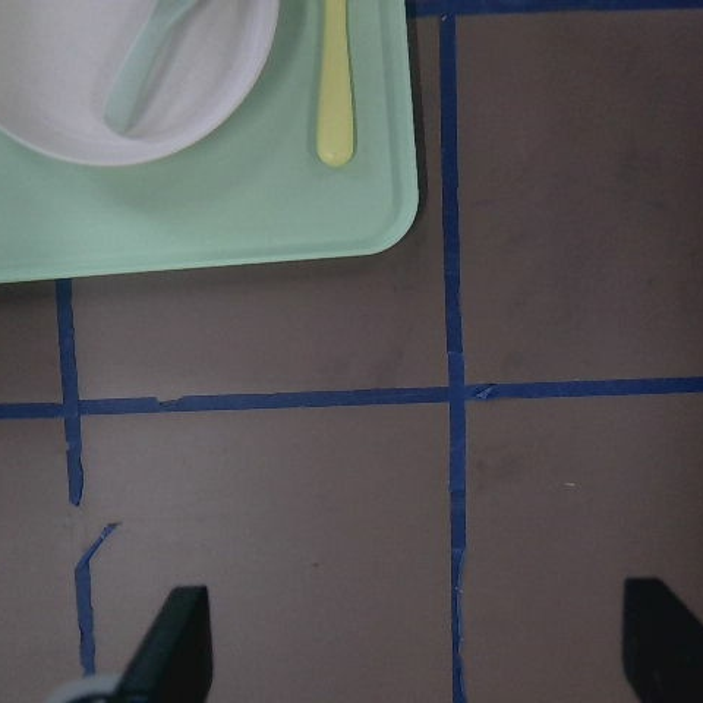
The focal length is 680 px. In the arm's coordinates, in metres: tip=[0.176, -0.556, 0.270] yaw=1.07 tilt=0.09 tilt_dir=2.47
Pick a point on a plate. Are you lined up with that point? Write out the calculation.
Plate: pixel (34, 62)
Going straight down, the gripper lands at: (378, 440)
Offset right in the picture ≈ -0.200 m
Offset up in the picture ≈ 0.234 m
Picture right, in the arm's axes = (cos(yaw), sin(yaw)) = (cos(1.07), sin(1.07)) = (0.480, 0.877)
Picture up, in the arm's axes = (-sin(yaw), cos(yaw)) = (-0.877, 0.480)
Move = offset right × picture right + offset up × picture up = -0.200 × (0.480, 0.877) + 0.234 × (-0.877, 0.480) = (-0.301, -0.063) m
New position = tip + move = (0.176, -0.556) + (-0.301, -0.063) = (-0.125, -0.619) m
Length of the move = √((-0.301)² + (-0.063)²) = 0.308 m
Lined up (within 0.02 m)? 0.308 ≥ 0.02, so no
